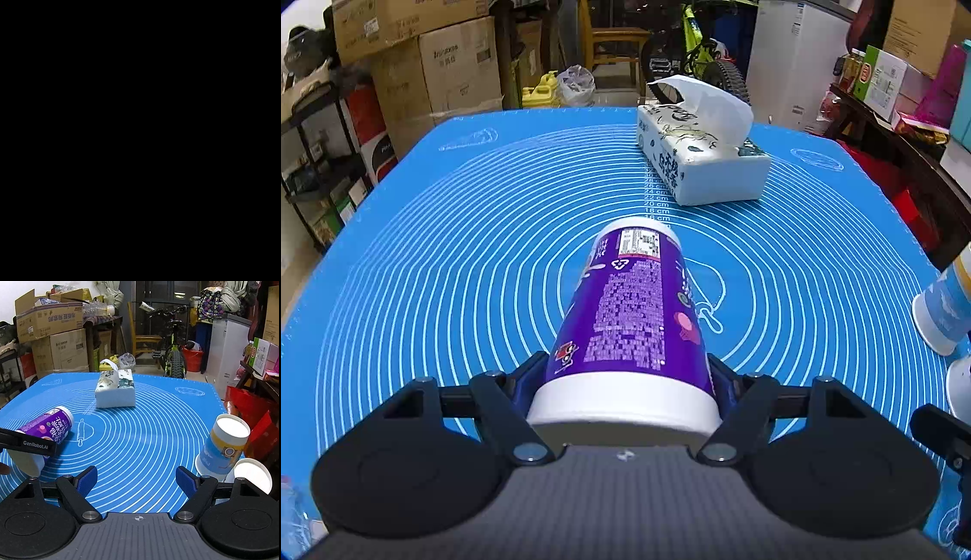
Q: farther from camera: point (890, 215) or the tissue box located at (702, 151)?
A. the tissue box located at (702, 151)
B. point (890, 215)
A: B
Q: Which is farther from the spot the photo was taken from, the purple cup located at (626, 310) or point (858, 267)?
A. the purple cup located at (626, 310)
B. point (858, 267)
A: B
Q: Which lies at the greater depth: point (882, 394) or point (518, 226)?
A. point (518, 226)
B. point (882, 394)
A: A
